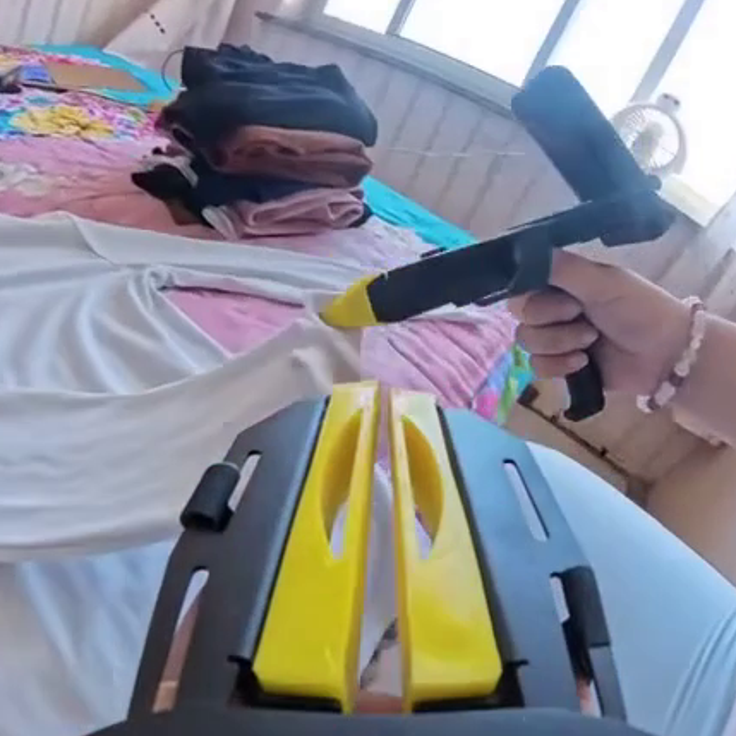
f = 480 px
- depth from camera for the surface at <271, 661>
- 6.1cm
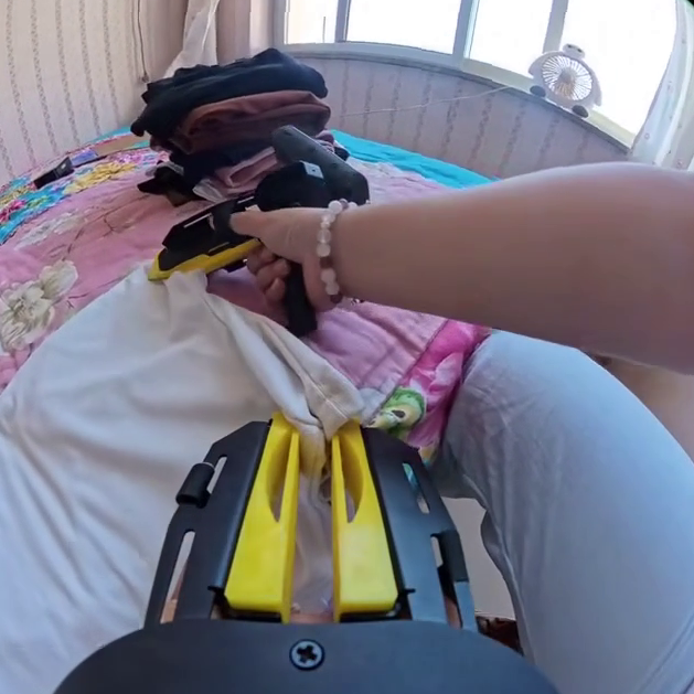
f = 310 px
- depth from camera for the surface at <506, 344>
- 31.2cm
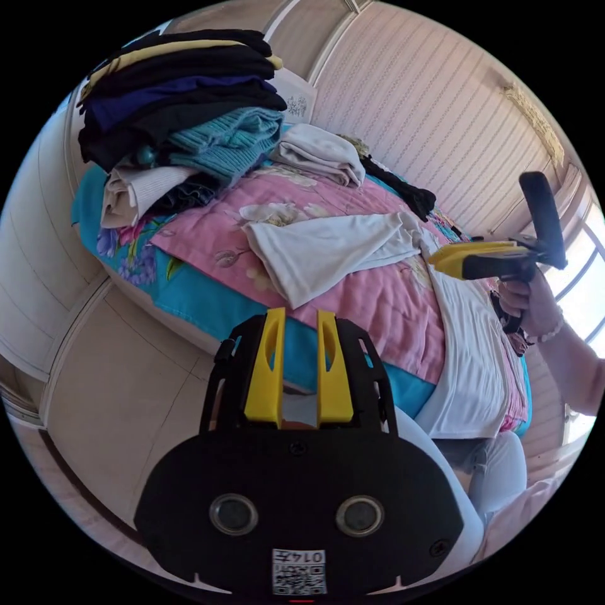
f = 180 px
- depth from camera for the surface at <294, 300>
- 24.9cm
